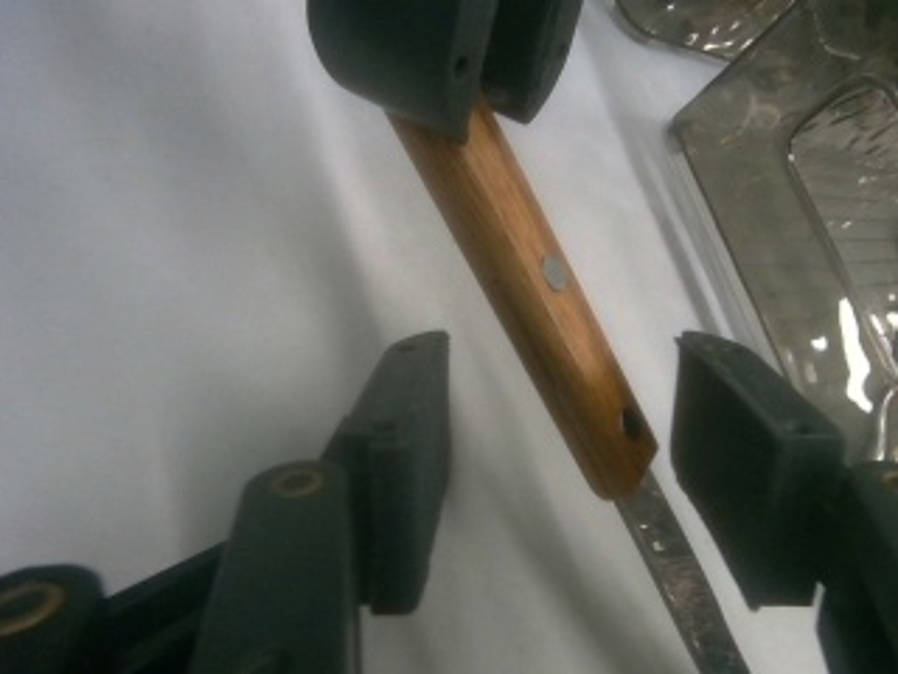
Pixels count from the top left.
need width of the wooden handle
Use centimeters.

About 1.3 centimeters.

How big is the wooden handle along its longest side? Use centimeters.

About 5.6 centimeters.

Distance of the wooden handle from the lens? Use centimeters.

About 8.9 centimeters.

